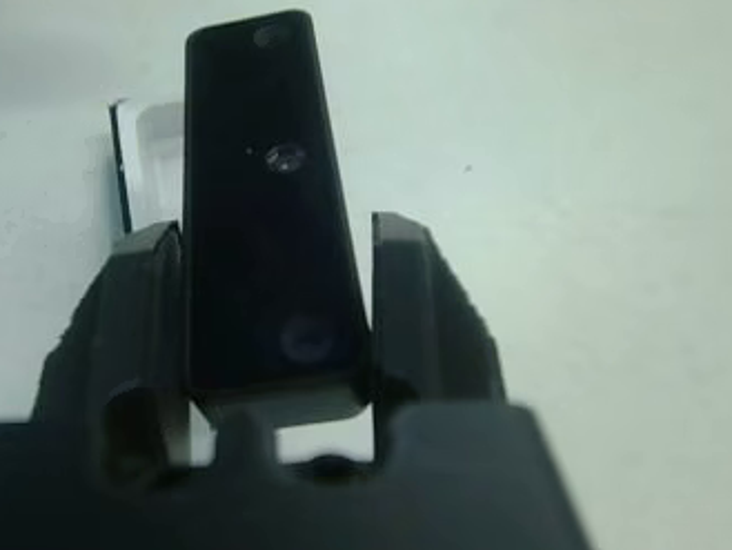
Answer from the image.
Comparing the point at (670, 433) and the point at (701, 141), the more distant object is the point at (701, 141).
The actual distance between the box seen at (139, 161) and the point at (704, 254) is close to 0.20m.
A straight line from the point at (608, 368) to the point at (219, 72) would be 0.15m long.
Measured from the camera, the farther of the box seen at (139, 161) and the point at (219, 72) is the box seen at (139, 161).
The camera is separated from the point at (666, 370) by 0.22m.
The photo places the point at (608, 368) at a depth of 0.22m.
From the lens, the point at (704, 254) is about 0.25m away.
